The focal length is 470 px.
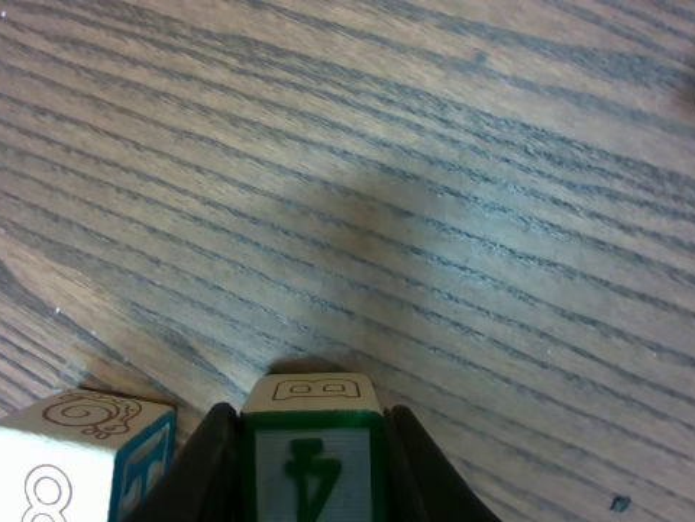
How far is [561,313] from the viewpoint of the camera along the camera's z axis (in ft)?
0.397

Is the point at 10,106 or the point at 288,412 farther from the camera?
the point at 10,106

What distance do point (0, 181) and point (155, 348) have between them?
0.066 m

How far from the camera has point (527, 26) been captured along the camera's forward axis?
122 millimetres

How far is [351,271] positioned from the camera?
12.4 centimetres

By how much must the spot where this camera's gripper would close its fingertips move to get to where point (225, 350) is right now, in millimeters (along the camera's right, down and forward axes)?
(-29, -10, 30)

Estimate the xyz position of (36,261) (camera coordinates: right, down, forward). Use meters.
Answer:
(-0.088, 0.000, 0.128)

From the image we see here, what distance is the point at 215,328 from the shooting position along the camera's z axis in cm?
12.5

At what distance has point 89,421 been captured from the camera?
0.106 m

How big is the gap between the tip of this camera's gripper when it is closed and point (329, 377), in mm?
21

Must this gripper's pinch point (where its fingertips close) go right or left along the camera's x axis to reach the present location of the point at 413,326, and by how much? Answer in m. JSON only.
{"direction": "right", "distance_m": 0.021}

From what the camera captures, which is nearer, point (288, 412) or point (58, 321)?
point (288, 412)

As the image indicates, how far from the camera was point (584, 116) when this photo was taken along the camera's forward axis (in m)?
0.121

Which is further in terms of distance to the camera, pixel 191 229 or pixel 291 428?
pixel 191 229

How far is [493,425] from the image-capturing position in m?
0.122

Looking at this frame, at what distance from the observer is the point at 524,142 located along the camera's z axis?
0.400ft

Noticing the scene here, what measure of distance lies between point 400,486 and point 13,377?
11.5 cm

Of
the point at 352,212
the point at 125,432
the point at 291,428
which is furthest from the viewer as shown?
the point at 352,212

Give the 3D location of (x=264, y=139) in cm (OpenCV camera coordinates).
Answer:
(-2.2, -3.2, 12.5)

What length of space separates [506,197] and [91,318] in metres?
0.116

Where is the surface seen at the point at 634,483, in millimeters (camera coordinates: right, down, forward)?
(72, 56, 120)

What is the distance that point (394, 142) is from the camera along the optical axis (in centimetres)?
12.3

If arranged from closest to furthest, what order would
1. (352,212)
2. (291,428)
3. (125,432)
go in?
1. (291,428)
2. (125,432)
3. (352,212)

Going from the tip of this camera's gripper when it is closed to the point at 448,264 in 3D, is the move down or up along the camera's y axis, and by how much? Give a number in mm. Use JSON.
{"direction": "up", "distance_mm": 34}

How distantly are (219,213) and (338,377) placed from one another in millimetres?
53

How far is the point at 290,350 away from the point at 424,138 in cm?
6.6

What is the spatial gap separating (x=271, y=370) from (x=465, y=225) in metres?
0.063
